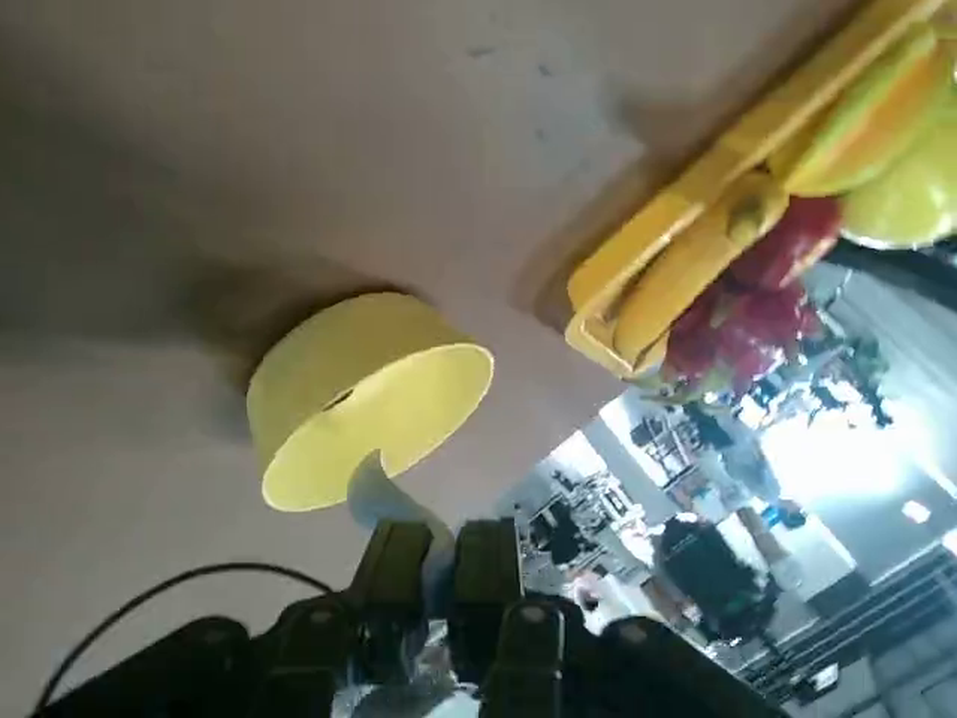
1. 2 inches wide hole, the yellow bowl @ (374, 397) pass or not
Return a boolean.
false
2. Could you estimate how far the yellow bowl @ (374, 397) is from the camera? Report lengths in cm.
The depth is 31.9 centimetres.
